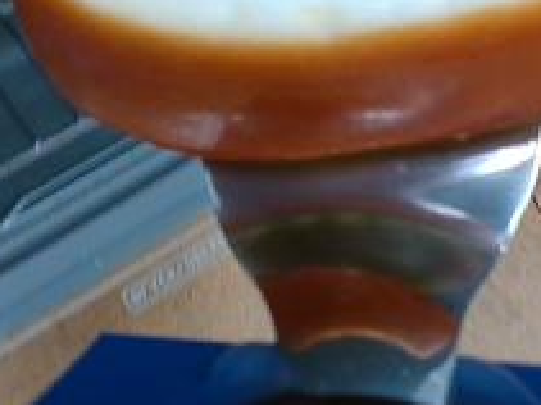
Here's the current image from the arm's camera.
- Camera-to-spot at pixel column 180, row 290 range?
- Roughly 40.8 centimetres.
- How far does the camera sit from the spot at pixel column 170, row 170?
- That's 35.3 centimetres.
- Please give distance of the spot at pixel column 121, row 278 from the spot at pixel column 75, row 355.
- Just about 4.4 centimetres.
- How far back from the lens is the spot at pixel column 83, row 221?
- About 34.2 centimetres.
